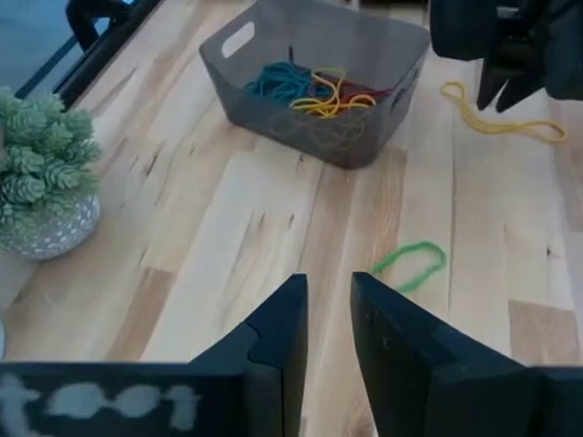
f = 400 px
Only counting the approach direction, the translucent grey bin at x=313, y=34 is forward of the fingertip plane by 39.8 cm.
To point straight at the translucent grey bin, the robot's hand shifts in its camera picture up.
